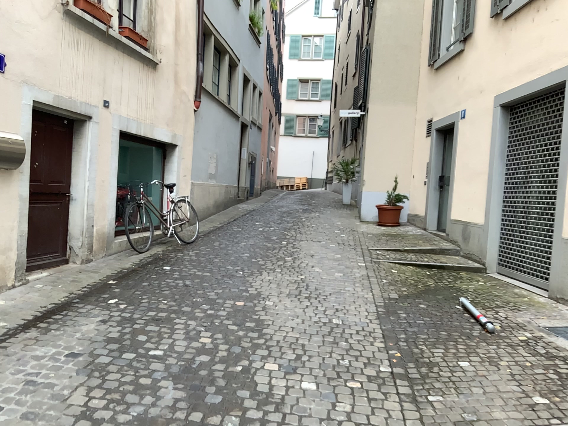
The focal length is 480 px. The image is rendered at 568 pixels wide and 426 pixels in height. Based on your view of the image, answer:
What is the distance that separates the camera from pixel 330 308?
14.9 ft

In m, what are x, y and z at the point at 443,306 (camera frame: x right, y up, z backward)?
(1.64, -0.93, -4.75)

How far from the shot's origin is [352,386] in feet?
10.0

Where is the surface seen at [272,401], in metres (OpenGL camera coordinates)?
(-0.04, -1.11, -2.80)

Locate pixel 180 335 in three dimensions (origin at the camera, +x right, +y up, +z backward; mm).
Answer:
(-769, -940, -3668)

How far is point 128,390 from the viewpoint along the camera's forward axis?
9.20 ft

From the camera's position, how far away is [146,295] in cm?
457

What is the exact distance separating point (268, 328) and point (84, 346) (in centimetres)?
142

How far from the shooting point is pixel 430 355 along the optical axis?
11.7ft

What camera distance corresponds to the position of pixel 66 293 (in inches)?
177

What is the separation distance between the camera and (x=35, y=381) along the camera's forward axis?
2832mm

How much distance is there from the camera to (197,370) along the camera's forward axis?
3113 millimetres

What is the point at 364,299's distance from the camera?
4.88m

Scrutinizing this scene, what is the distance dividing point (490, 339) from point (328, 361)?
1.43 meters
